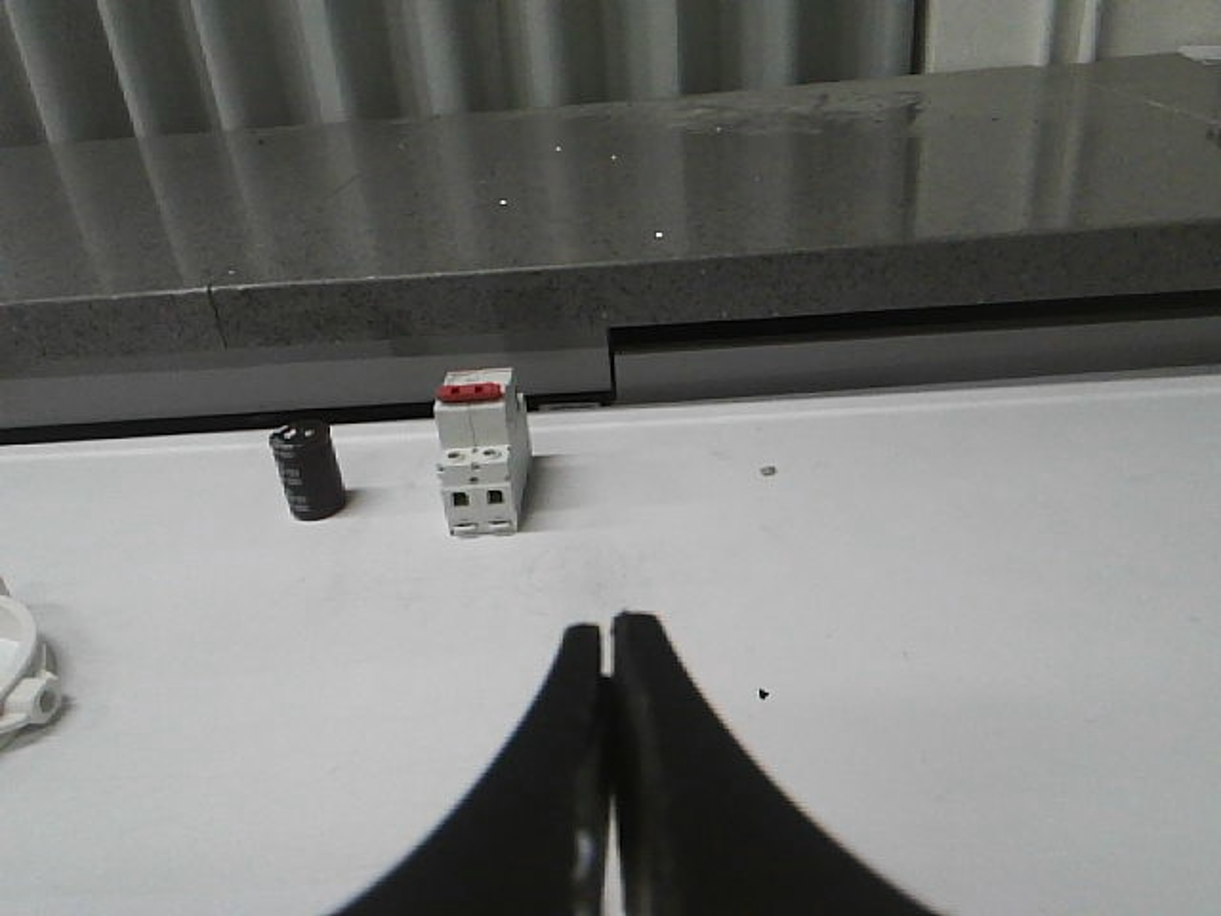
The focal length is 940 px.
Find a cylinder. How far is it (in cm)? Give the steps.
Location: (302, 449)
Edges: (295, 421), (323, 516)
Size in the image = √((323 - 295)² + (516 - 421)²) = 99 px
Real size ≈ 5.3 cm
Depth = focal length × real size / size in the image = 940 × 5.3 / 99 = 50.3 cm
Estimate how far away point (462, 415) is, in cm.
46.6
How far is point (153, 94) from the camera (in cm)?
113.0
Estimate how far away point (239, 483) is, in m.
0.549
